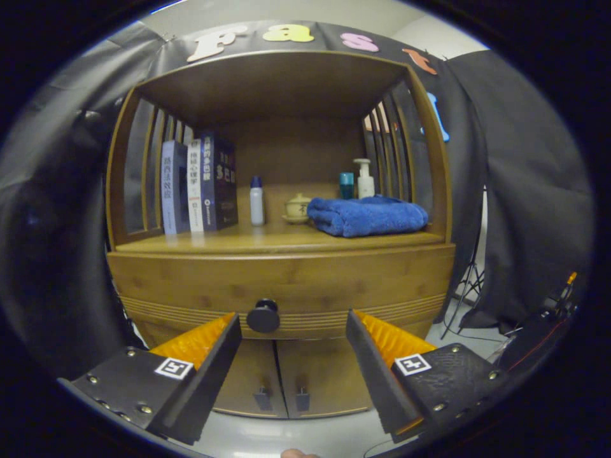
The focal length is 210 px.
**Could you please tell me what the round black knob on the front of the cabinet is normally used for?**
It is normally used for pulling the drawer open and pushing it closed.

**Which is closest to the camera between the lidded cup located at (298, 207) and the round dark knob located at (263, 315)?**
The round dark knob.

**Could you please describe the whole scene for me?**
A wooden cabinet with an open shelf stands in front of dark hanging sheets, with colorful letters along the top. The shelf holds several items, including books, bottles and a towel. The two jaws of a gripper reach in from the bottom of the view.

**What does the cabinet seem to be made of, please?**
Wood or bamboo

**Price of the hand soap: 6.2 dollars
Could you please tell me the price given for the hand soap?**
6.2 dollars

